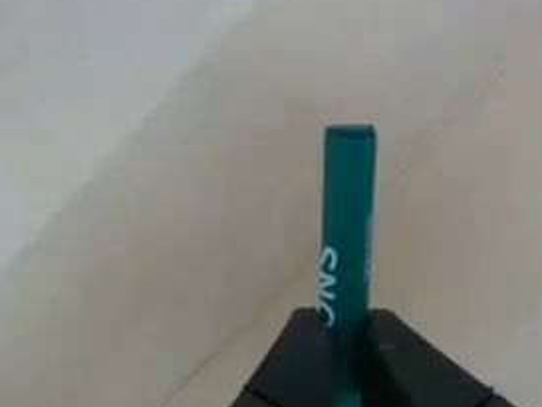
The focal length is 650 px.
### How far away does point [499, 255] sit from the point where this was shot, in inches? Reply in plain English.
Seen from the camera, point [499, 255] lies at a depth of 5.7 inches.

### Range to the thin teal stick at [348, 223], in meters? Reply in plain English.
Relative to the camera, the thin teal stick at [348, 223] sits at a depth of 0.100 meters.

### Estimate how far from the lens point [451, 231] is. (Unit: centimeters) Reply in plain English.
The range from the camera to point [451, 231] is 14.5 centimeters.

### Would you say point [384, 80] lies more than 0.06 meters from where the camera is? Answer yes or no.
yes

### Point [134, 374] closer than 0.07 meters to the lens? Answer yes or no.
no

